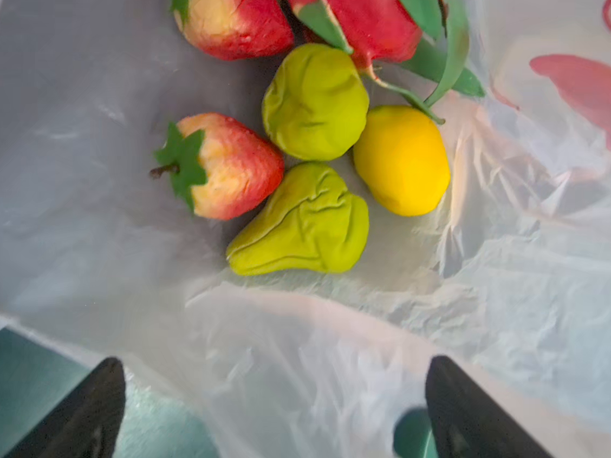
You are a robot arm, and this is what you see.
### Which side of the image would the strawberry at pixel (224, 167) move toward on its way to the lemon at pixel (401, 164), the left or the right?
right

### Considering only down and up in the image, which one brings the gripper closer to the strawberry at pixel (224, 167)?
up

